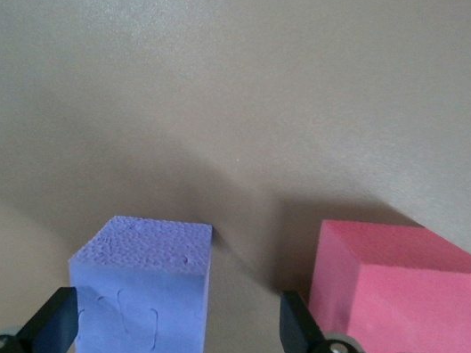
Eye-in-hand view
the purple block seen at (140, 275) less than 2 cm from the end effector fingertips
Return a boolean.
false

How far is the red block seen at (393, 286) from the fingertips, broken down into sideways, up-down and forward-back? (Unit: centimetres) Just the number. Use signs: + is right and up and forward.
(8.9, 1.9, -2.2)

